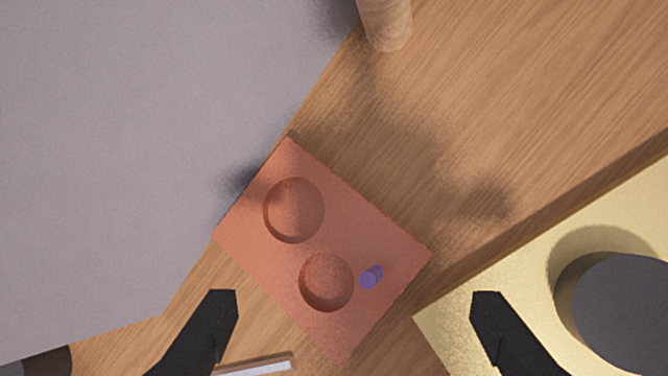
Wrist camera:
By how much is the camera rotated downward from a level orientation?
73°.
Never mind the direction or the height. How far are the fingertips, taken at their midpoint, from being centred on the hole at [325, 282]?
3 cm.
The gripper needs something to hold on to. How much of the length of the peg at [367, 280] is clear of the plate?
3 cm.
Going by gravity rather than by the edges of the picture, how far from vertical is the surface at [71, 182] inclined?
0°.
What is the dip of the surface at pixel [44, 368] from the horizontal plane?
90°.
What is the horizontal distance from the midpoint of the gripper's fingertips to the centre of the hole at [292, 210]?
6 cm.
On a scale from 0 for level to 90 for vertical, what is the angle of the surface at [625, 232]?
0°.
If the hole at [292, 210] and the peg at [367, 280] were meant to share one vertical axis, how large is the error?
6 cm.
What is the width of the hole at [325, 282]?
3 cm.
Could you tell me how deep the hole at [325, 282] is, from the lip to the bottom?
1 cm.
